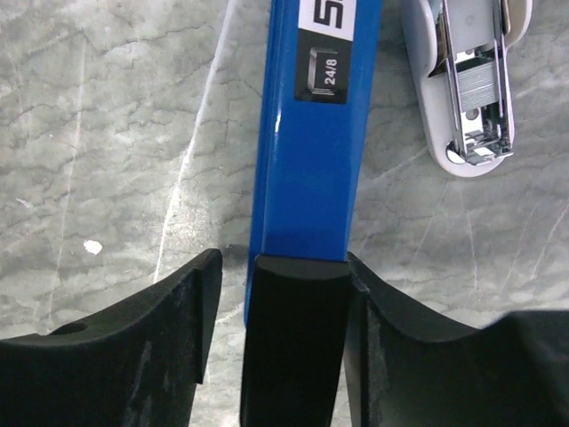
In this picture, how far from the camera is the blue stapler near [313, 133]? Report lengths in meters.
Approximately 0.095 m.
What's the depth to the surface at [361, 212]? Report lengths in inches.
It's 5.9 in away.
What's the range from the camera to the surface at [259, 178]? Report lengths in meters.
0.105 m or so.
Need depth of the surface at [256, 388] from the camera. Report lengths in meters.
I'd estimate 0.107 m.
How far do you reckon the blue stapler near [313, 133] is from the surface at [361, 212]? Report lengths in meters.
About 0.061 m, straight-line.
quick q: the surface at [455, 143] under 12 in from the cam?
yes
